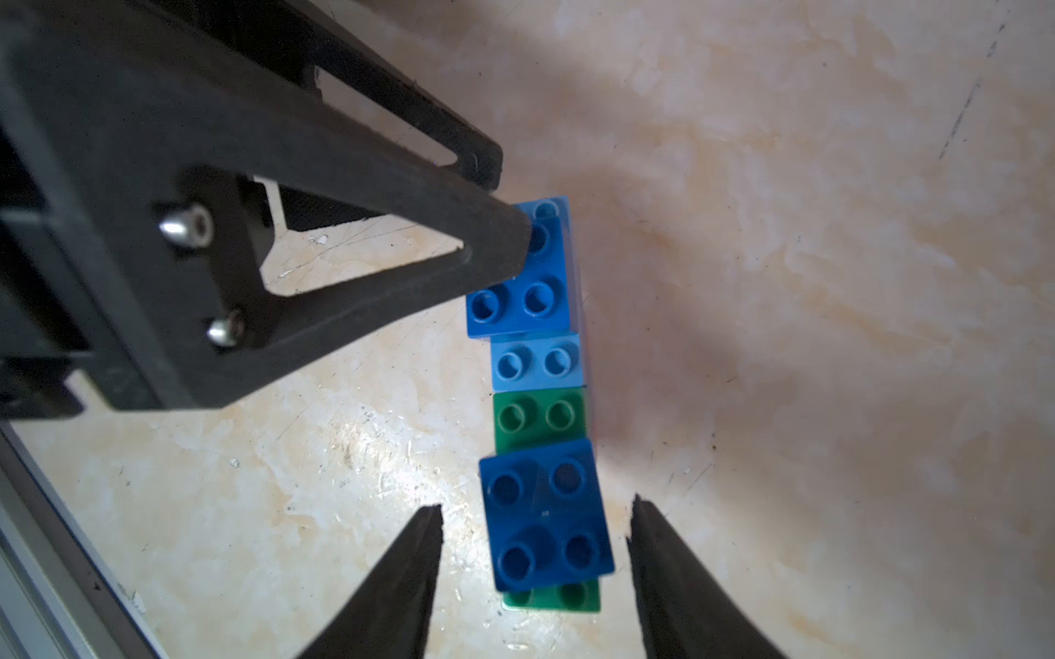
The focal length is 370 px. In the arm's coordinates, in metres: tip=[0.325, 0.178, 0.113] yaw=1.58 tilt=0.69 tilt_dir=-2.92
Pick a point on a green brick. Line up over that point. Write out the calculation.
Green brick: at (539, 417)
Where the gripper would land: (533, 534)
Gap right in the image: about 0.000 m
Gap up in the image: about 0.027 m
Image right, in the arm's axes = (cos(yaw), sin(yaw)) = (cos(1.58), sin(1.58)) = (-0.009, 1.000)
Image up, in the arm's axes = (-sin(yaw), cos(yaw)) = (-1.000, -0.009)
Move = gap right * image right + gap up * image up = 0.000 * (-0.009, 1.000) + 0.027 * (-1.000, -0.009) = (-0.027, 0.000) m
Goal = tip + move = (0.325, 0.178) + (-0.027, 0.000) = (0.298, 0.178) m
Distance to move = sqrt((-0.027)^2 + 0.000^2) = 0.027 m
Lined up to begin with (within 0.02 m)? 0.027 >= 0.02, so no
